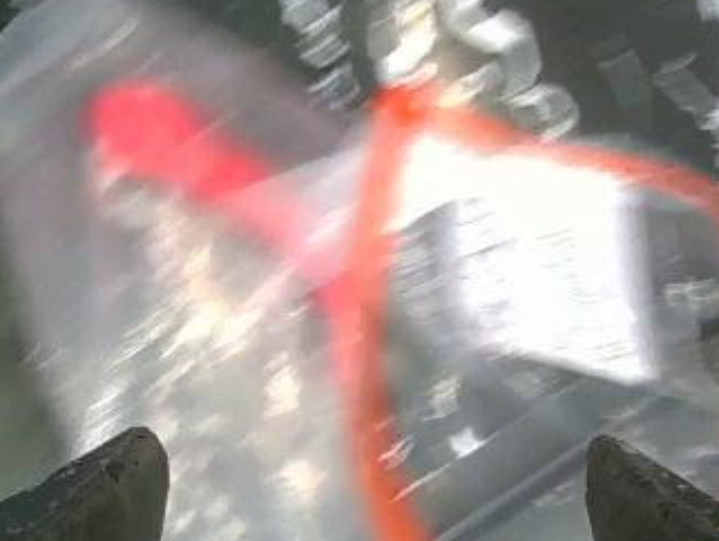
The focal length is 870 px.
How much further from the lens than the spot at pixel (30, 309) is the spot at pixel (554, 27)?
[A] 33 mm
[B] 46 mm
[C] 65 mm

C

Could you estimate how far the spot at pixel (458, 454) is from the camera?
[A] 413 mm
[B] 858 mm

A

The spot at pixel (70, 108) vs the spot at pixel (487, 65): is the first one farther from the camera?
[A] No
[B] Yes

A

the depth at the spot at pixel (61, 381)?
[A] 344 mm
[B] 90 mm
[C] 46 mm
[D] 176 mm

A

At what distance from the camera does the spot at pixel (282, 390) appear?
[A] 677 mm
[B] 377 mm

B

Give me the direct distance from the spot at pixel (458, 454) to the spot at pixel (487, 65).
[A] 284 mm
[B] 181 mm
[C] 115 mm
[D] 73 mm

B

